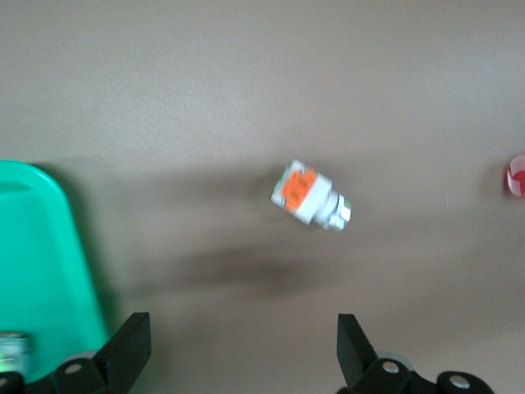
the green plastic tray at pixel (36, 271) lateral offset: left by 17.8 cm
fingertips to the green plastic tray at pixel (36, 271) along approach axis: 9.5 cm
